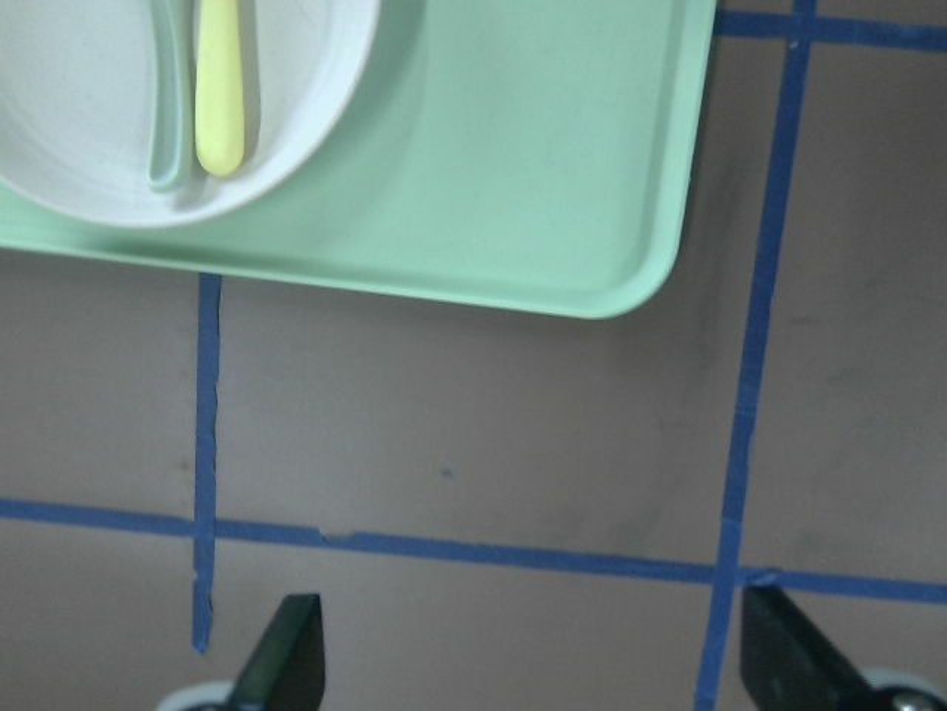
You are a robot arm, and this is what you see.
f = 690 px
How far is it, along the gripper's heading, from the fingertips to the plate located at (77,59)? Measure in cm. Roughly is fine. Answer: 14
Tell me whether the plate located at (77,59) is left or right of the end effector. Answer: left
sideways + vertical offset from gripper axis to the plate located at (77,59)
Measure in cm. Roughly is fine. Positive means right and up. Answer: [-18, 17]
